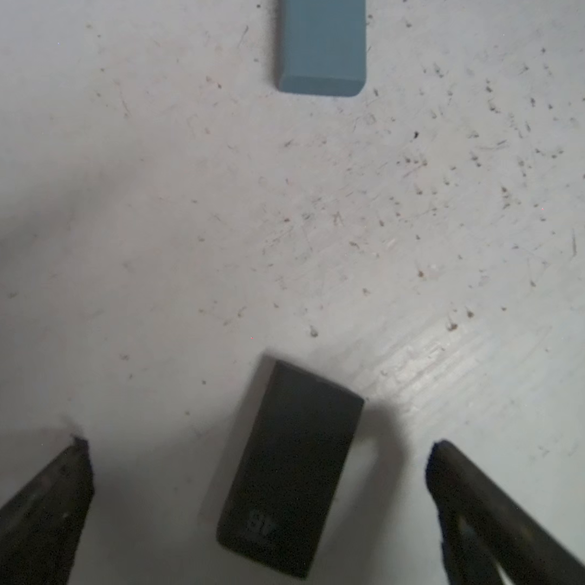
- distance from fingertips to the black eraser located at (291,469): 9mm
